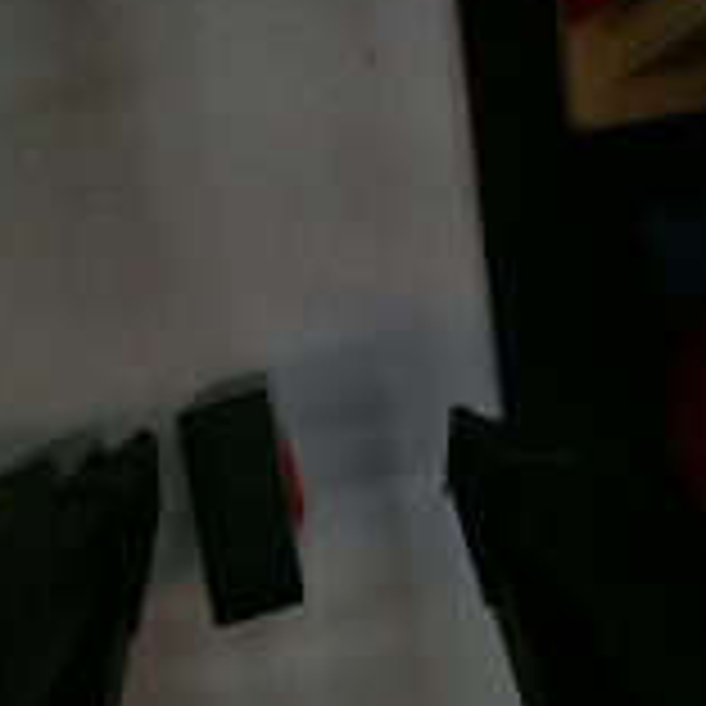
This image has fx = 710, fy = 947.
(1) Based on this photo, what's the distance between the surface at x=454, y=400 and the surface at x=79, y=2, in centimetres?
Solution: 12.4 cm
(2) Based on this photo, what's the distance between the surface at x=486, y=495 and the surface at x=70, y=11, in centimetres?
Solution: 13.6 cm
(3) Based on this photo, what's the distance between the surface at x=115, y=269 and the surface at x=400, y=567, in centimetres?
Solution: 9.6 cm
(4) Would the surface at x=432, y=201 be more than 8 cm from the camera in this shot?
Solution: yes
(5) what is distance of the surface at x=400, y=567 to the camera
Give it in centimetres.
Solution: 19.0 cm
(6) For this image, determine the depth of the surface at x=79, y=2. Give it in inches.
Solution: 6.9 in
